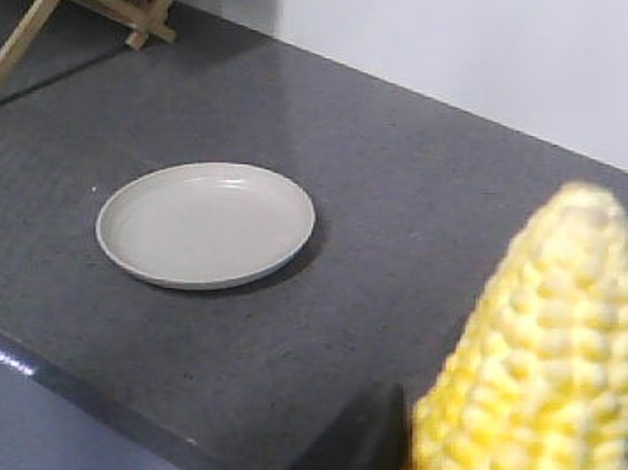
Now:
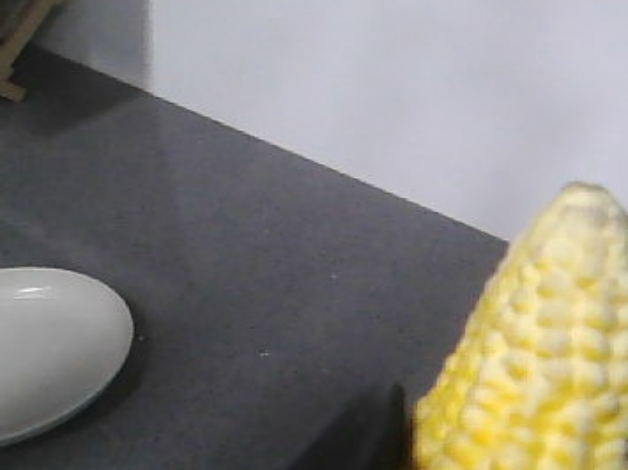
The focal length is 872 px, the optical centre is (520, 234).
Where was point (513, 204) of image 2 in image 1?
[601, 126]
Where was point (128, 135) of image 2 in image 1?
[264, 71]
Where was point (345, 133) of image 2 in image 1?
[453, 69]
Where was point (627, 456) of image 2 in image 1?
moved
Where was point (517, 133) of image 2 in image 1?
[608, 63]
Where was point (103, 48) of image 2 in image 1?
[234, 0]
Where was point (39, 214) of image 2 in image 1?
[207, 129]
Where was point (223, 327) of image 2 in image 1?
[373, 216]
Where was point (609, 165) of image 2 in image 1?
out of view
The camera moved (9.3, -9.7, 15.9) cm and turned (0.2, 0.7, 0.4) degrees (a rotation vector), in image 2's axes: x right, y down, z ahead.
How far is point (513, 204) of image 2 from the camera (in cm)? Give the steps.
Match in image 1: (601, 126)
Lens distortion: small
Without the rotation = (601, 126) rotated by (-0.2, -0.7, -0.4) degrees = (589, 129)
Disparity in x = 589 - 513 = 76 px
Pixels from centre = 589 - 520 = 69 px
Depth = (focal length * move right - pixels from centre * move ahead) / disparity = (872 * 9.3 - 69 * 15.9) / 76 = (8109.6 - 1097.1) / 76 = 7012.5 / 76 = 92.3 cm
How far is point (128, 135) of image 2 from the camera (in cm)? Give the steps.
Match in image 1: (264, 71)
Lens distortion: small
Without the rotation = (264, 71) rotated by (-0.2, -0.7, -0.4) degrees = (251, 75)
Disparity in x = 251 - 128 = 123 px
Pixels from centre = 251 - 520 = -269 px
Depth = (focal length * move right - pixels from centre * move ahead) / disparity = (872 * 9.3 - (-269) * 15.9) / 123 = (8109.6 - (-4277.1)) / 123 = 12386.7 / 123 = 100.7 cm
